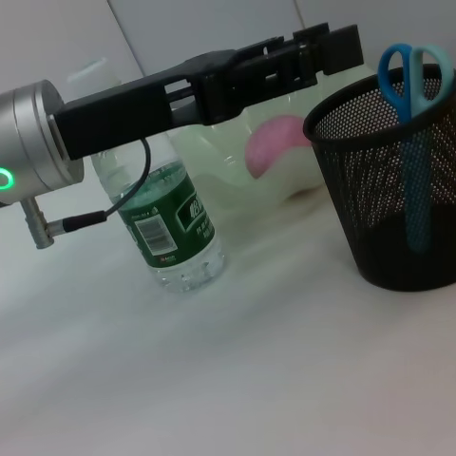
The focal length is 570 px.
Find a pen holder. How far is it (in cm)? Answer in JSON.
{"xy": [391, 199], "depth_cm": 31.0}
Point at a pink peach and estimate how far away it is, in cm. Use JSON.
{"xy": [276, 151], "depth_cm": 47.0}
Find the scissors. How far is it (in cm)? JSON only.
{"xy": [415, 85], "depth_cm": 31.9}
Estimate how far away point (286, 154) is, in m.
0.427
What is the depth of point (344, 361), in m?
0.313
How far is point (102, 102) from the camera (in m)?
0.283
